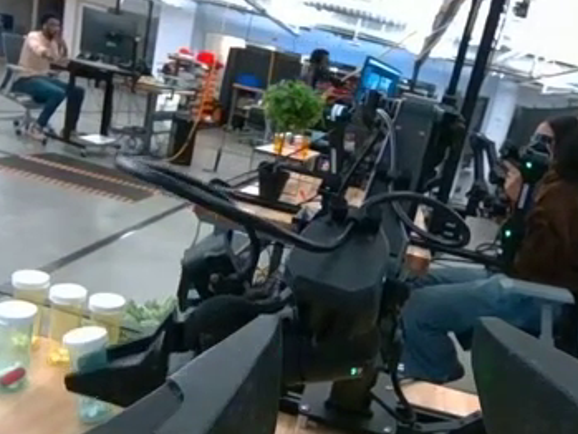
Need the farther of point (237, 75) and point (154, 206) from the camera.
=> Point (237, 75), by depth.
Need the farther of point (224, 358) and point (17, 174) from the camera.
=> Point (17, 174), by depth.
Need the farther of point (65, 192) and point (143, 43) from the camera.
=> Point (143, 43), by depth.
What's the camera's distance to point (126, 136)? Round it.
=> About 5.5 meters from the camera.
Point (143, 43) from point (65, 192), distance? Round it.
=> Roughly 1.7 meters.
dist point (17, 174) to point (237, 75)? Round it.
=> Best guess: 2.1 meters.
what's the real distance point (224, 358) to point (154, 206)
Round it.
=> Roughly 4.4 meters in a straight line.
